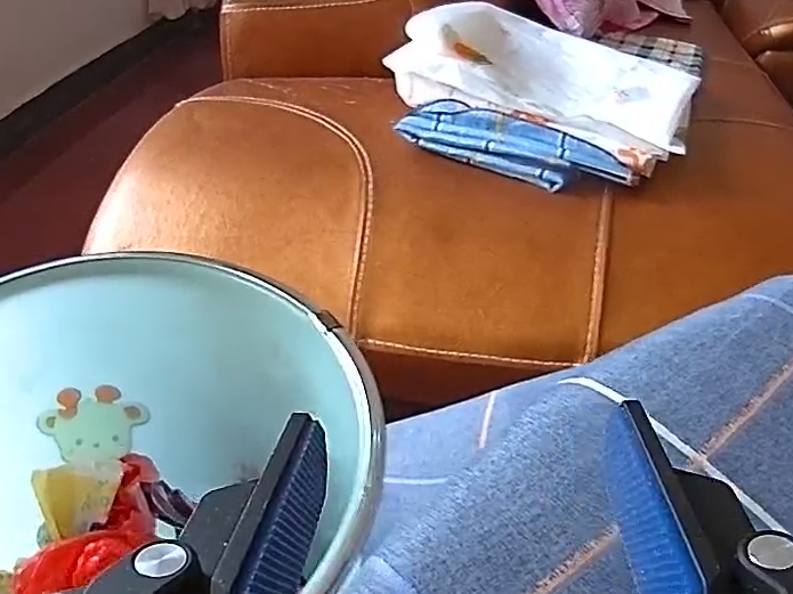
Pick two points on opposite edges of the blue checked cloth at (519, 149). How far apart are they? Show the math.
True span ≈ 27.5 cm
Edges: (411, 113), (628, 185)
Apparent span = √((628 − 411)² + (185 − 113)²) = 229 px
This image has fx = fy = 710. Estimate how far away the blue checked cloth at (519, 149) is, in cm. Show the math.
Distance from the camera = focal length × true span / apparent span = 710 × 27.5 / 229 = 85.3 cm
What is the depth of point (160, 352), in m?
0.311
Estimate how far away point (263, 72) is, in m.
1.094
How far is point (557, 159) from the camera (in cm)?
78.7
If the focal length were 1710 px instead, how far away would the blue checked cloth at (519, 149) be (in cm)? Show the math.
Distance from the camera = focal length × true span / apparent span = 1710 × 27.5 / 229 = 205.3 cm
